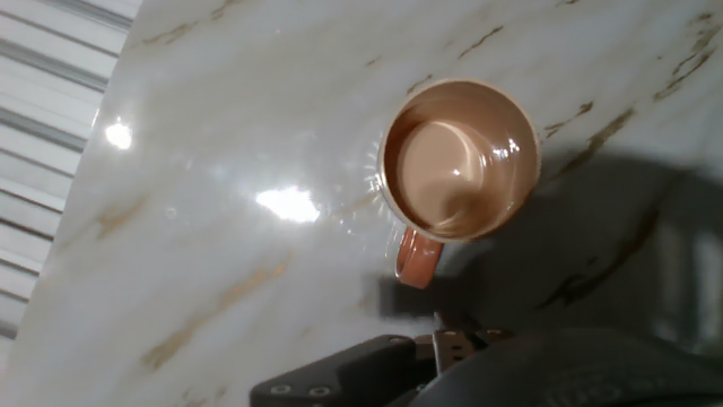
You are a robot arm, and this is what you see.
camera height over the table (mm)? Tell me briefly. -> The camera is at 359 mm.
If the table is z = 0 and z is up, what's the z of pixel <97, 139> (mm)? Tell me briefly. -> It's 0 mm up.
